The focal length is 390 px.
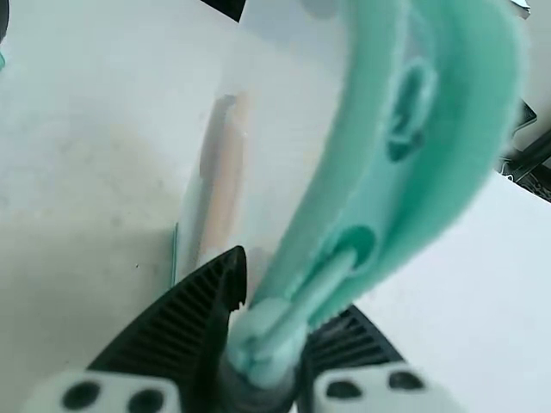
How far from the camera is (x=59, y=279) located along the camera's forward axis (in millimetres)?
208

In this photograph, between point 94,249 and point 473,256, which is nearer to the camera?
point 94,249

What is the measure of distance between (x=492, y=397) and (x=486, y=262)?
0.350ft

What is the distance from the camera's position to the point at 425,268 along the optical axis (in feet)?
0.965

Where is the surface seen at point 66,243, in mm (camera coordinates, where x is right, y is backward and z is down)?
(-123, -220, 20)

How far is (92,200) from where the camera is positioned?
239 mm

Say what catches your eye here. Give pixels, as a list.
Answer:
- zip (387, 156)

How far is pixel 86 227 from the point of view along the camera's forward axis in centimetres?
22.9

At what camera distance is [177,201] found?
25.9cm

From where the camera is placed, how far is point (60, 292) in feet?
0.672

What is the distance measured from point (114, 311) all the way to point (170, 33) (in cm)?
24.3

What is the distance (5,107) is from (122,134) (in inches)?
2.77

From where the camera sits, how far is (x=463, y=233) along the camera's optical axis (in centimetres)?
32.9

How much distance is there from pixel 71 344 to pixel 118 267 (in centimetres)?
4.7

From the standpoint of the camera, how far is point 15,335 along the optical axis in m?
0.182

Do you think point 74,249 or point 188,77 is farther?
point 188,77

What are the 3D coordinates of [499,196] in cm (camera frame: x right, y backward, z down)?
(20.9, -37.9, -1.0)
